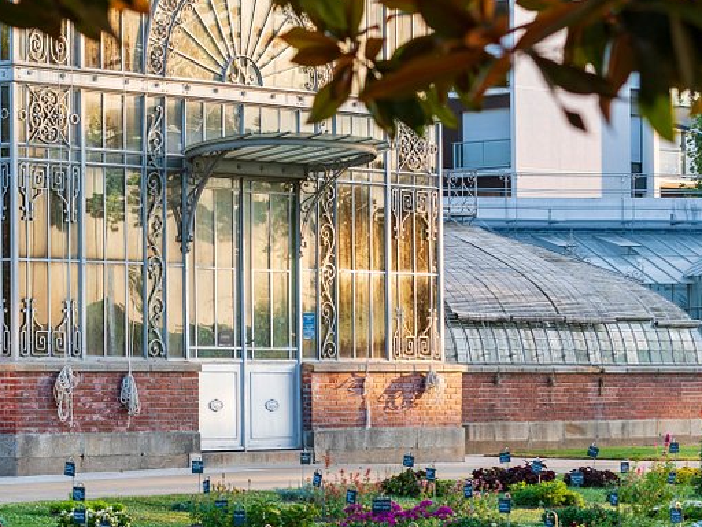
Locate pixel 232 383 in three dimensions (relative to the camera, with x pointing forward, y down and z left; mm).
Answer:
(29596, 1682, 1664)

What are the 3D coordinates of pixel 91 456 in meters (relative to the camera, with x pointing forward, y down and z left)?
(27.64, 2.53, 3.41)

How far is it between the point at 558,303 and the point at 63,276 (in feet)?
44.9

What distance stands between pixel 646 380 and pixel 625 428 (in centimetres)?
106

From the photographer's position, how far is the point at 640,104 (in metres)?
3.30

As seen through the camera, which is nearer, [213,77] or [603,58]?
[603,58]

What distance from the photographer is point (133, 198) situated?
2809 centimetres

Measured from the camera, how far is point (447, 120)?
196 inches

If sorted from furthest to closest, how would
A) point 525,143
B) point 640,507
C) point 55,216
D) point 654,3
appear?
point 525,143 > point 55,216 > point 640,507 > point 654,3

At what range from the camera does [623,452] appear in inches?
1361

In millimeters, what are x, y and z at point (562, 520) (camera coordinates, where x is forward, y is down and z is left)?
(17285, 2092, -1723)

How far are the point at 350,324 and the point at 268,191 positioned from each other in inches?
101

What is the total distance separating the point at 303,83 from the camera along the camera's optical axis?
30590 mm

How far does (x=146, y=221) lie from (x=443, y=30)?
2478cm

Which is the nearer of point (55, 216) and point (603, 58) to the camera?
point (603, 58)

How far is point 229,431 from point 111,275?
10.3 feet

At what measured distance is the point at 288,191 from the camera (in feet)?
99.7

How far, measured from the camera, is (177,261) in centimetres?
2865

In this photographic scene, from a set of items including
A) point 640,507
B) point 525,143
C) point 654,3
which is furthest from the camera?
point 525,143

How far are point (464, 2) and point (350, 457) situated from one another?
27.1 m

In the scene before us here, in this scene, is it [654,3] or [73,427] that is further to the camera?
[73,427]

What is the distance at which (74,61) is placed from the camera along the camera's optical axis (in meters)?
27.4

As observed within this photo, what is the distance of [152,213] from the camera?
28.3 meters
